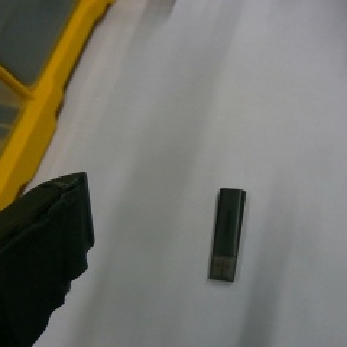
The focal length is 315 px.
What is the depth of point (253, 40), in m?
0.272
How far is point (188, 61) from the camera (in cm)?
27.2
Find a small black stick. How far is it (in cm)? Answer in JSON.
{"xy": [228, 233], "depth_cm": 20.7}
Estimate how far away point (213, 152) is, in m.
0.238
